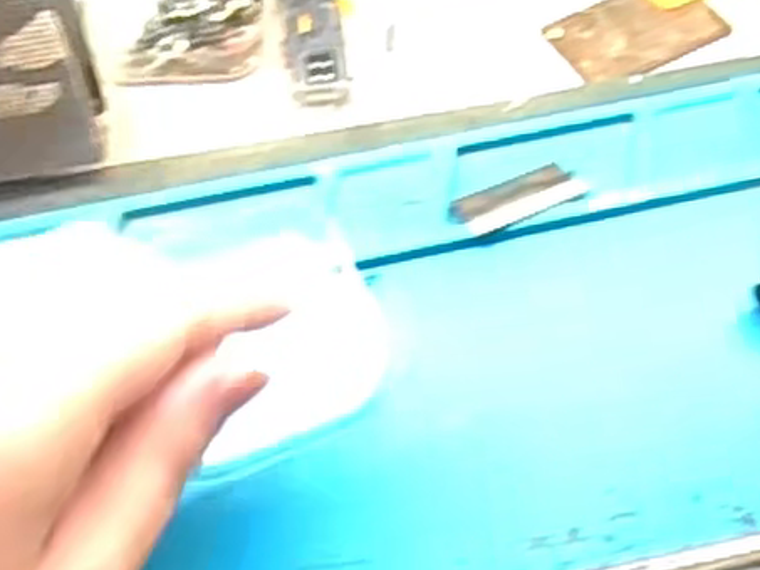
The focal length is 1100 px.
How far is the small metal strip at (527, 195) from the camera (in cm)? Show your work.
Endpoints: (457, 223), (578, 178)
Physical size ≈ 3.9 cm
Size in the image = sqrt((578 - 457)^2 + (223 - 178)^2) = 129 px
Distance from the camera = focal length * physical size / size in the image = 1100 * 3.9 / 129 = 33.3 cm
